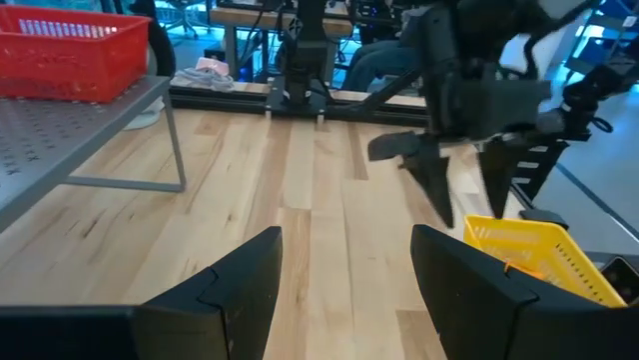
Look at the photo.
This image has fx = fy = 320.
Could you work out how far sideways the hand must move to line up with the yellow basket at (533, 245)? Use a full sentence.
The left/right displacement of the yellow basket relative to the tool tip is 23.2 cm right.
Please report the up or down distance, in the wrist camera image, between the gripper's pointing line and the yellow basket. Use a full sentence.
Measured in the wrist cam image, the yellow basket's vertical distance from the end effector's aim line is 13.7 cm down.
